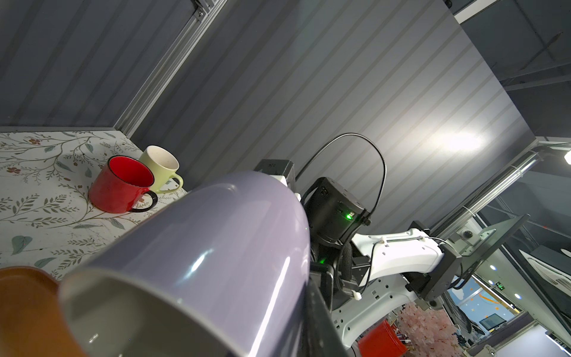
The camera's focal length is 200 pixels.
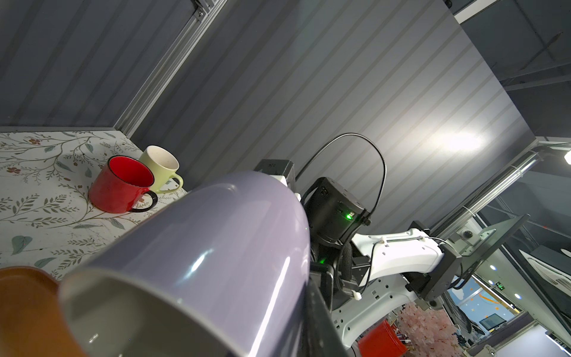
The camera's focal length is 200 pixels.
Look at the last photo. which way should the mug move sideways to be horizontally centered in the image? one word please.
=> right
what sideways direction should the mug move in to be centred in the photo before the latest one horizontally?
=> right
